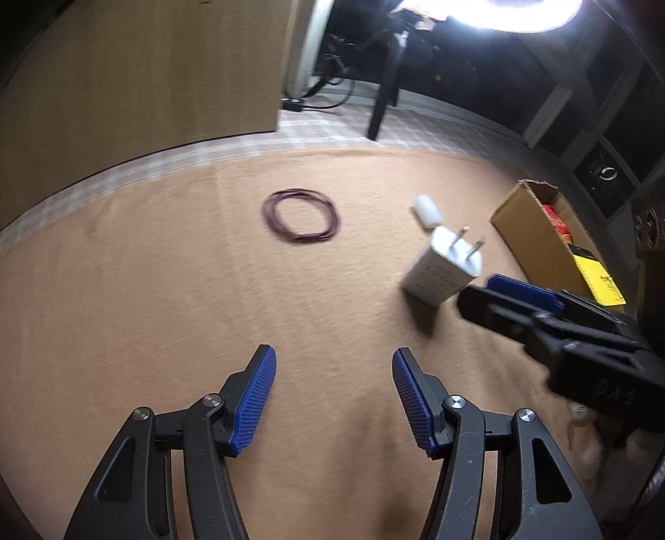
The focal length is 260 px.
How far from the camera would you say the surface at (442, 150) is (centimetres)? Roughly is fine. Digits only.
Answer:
32
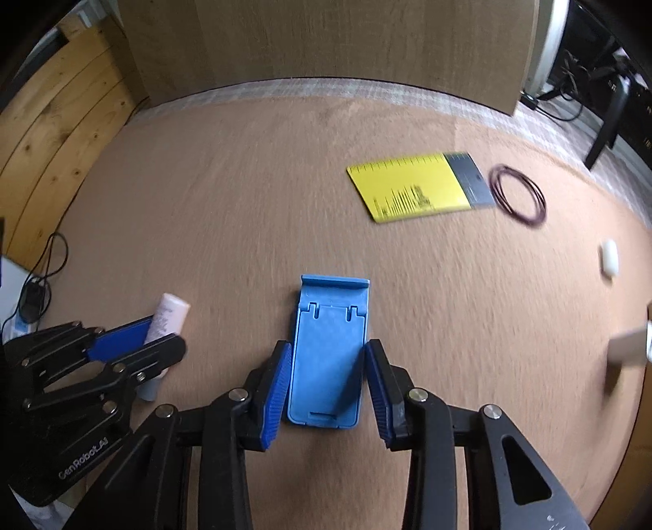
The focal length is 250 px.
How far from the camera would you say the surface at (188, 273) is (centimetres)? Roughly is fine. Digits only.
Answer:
17
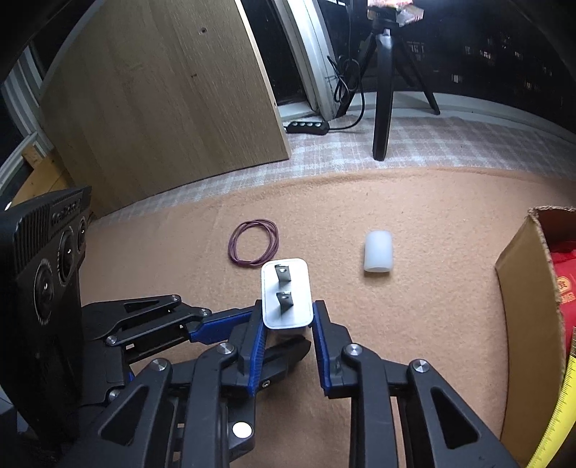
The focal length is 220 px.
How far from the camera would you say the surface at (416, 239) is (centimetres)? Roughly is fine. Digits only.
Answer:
16
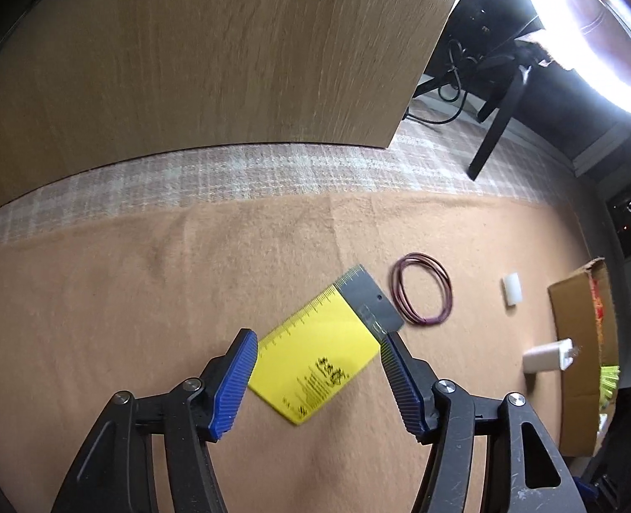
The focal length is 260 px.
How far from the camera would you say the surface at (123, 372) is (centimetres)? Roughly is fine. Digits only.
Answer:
10
